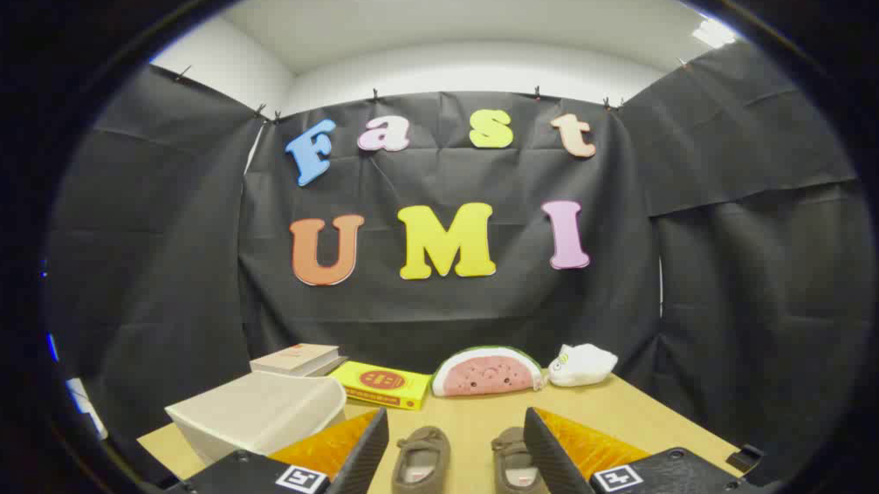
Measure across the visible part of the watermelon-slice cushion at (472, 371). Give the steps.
Actual size ≈ 28.5 cm
Edge pixels: (434, 375), (540, 366)
Apparent size = sqrt((540 - 434)^2 + (375 - 366)^2) = 106 px
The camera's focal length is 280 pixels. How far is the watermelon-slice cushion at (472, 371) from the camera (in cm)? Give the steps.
Distance = focal length * actual size / apparent size = 280 * 28.5 / 106 = 75.3 cm
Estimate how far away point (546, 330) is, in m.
1.044
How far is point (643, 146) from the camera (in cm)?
96.2
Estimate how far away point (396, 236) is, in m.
1.058
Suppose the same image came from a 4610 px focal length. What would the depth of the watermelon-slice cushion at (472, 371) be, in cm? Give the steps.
Distance = focal length * actual size / apparent size = 4610 * 28.5 / 106 = 1239.5 cm
